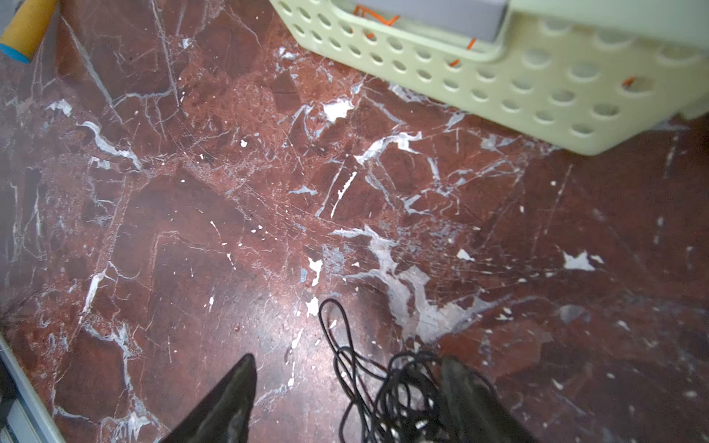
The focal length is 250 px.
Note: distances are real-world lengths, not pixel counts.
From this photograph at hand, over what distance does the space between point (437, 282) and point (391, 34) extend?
0.118 m

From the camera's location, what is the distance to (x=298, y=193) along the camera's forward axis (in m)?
0.174

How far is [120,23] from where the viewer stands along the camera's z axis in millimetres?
268

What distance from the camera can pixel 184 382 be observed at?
0.186 m

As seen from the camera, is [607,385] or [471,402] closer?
[471,402]

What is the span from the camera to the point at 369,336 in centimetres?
14.7

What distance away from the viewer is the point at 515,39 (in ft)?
0.275

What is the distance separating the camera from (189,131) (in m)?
0.215

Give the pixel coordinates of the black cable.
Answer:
(399,387)

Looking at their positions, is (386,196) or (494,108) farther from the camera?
(386,196)

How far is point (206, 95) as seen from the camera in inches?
8.41

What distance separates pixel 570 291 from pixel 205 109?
274mm

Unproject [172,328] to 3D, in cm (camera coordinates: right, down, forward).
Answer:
(-13.5, 7.7, 19.5)

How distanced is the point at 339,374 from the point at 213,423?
98 millimetres

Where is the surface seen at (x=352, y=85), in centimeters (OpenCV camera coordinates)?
(0.5, -8.8, 17.0)

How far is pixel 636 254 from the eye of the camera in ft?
0.373

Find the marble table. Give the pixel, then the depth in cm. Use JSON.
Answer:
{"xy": [230, 192], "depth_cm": 19.3}

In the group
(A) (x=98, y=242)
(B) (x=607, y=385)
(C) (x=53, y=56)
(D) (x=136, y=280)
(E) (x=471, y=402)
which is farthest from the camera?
(C) (x=53, y=56)

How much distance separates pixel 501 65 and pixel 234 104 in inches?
7.35
